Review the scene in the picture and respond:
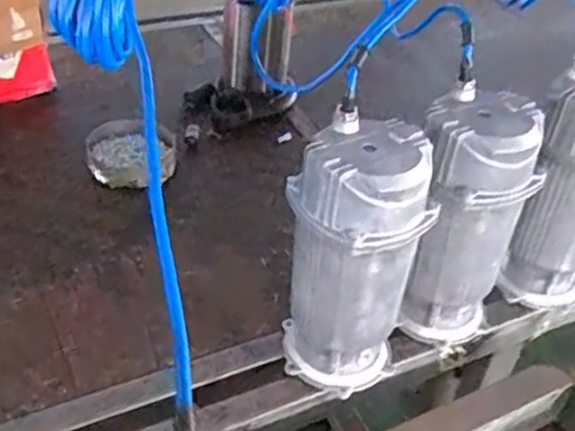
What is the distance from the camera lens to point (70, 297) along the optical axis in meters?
0.863

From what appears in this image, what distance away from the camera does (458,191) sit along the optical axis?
69.6 cm

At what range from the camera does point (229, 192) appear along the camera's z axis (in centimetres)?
105.0

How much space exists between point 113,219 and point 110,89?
394 mm

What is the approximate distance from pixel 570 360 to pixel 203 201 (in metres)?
1.454

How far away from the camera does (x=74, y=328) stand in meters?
0.823

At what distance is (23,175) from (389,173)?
684 mm

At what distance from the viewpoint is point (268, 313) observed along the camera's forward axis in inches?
34.18

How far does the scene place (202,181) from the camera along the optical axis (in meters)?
1.084

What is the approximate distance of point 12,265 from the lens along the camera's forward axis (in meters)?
0.892

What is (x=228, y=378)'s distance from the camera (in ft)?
2.558

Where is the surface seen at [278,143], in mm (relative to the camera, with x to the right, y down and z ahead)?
(-16, -124, 1141)

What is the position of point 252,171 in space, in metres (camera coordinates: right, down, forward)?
(-0.057, -0.072, 1.085)

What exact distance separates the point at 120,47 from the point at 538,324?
0.655 m

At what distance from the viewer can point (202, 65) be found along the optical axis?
143.5cm

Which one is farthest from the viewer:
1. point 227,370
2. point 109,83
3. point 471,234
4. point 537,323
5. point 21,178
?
point 109,83

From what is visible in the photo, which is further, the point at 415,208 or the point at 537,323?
the point at 537,323

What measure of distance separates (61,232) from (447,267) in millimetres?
553

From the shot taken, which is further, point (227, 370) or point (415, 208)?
point (227, 370)

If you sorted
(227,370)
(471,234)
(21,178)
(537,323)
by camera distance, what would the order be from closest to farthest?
(471,234), (227,370), (537,323), (21,178)

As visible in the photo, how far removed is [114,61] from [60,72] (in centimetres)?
65.5

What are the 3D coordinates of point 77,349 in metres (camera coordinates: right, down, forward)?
(-0.254, 0.162, 0.800)

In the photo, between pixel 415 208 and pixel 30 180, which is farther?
pixel 30 180
